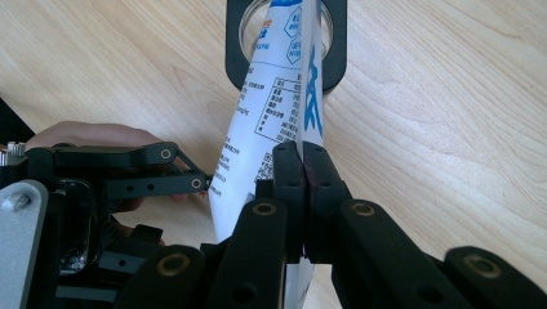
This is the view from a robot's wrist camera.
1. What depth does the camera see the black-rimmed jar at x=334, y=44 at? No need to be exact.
Roughly 7 in.
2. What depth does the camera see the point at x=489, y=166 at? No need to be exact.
Roughly 9 in.
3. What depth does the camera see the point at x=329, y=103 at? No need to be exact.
Roughly 10 in.
